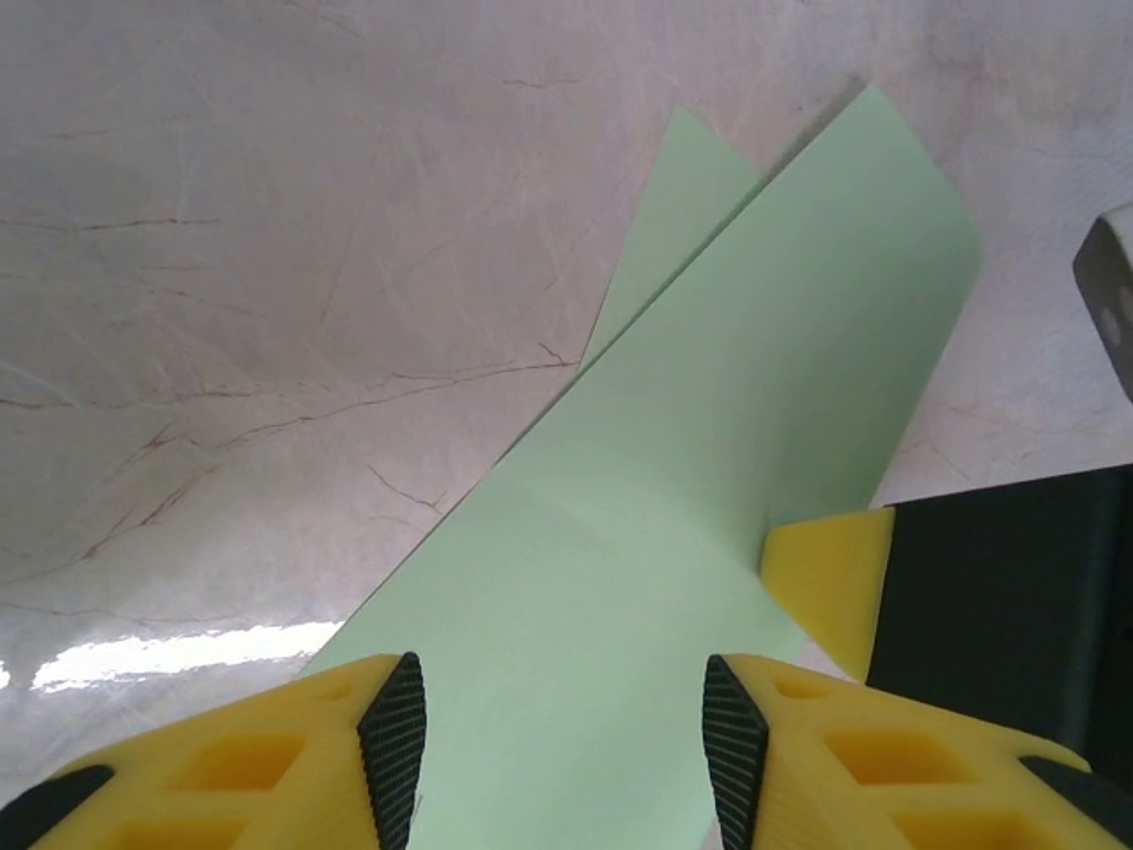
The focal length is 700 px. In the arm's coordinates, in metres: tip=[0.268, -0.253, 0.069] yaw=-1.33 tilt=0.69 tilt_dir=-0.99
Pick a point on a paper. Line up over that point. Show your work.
Paper: at (709, 445)
Where the gripper would land: (391, 562)
Error right in the image ≈ 0.088 m
Error up in the image ≈ 0.008 m
Image right, in the arm's axes = (cos(yaw), sin(yaw)) = (cos(-1.33), sin(-1.33)) = (0.238, -0.971)
Image up, in the arm's axes = (-sin(yaw), cos(yaw)) = (0.971, 0.238)
Move = error right * image right + error up * image up = 0.088 * (0.238, -0.971) + 0.008 * (0.971, 0.238) = (0.029, -0.084) m
Target = tip + move = (0.268, -0.253) + (0.029, -0.084) = (0.297, -0.337) m
Distance to move = sqrt(0.029^2 + (-0.084)^2) = 0.089 m
Lined up already (within 0.02 m)? 0.089 >= 0.02, so no
